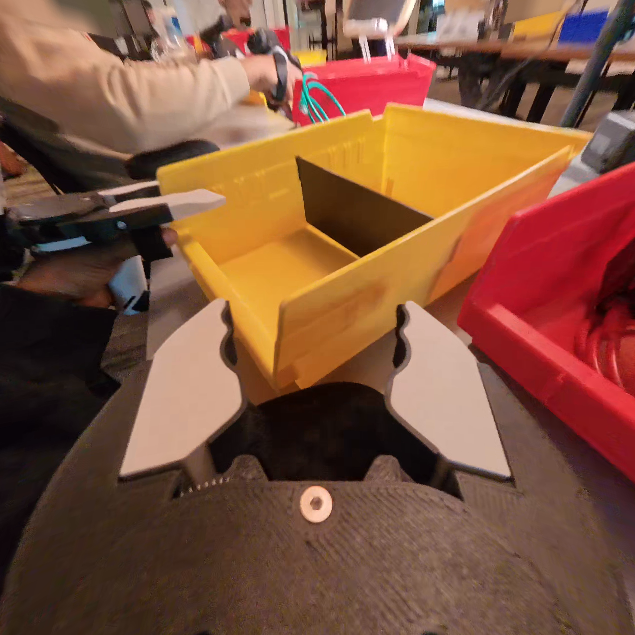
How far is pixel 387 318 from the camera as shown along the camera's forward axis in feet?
0.647

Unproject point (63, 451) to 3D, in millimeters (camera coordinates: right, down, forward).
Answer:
(-165, 87, 177)

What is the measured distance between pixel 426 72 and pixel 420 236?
2.054ft

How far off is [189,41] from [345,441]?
2.360 m

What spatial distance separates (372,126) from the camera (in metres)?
0.319

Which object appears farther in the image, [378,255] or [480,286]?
[480,286]

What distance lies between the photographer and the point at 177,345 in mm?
94

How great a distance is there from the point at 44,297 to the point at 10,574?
0.218 metres

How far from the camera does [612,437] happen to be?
13.1 cm

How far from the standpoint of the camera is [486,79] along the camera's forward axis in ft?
7.002

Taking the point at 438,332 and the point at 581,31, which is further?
the point at 581,31

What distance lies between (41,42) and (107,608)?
0.693 meters

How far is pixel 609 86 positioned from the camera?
1227 mm

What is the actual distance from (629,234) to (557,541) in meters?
0.313

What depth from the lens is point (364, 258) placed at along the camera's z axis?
0.131 meters

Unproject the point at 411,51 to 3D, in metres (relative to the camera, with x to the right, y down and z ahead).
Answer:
(0.762, -2.152, 2.195)

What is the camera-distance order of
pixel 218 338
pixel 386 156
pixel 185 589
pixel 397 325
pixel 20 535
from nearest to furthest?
pixel 185 589, pixel 218 338, pixel 397 325, pixel 20 535, pixel 386 156

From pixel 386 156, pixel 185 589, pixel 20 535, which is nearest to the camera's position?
pixel 185 589

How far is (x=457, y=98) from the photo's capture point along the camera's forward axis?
264.9cm

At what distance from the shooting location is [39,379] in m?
0.170

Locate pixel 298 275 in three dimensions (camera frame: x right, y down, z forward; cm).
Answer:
(-1.9, -4.4, 28.1)

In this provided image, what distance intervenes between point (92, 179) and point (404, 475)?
0.815 m

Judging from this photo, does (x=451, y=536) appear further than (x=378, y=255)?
No
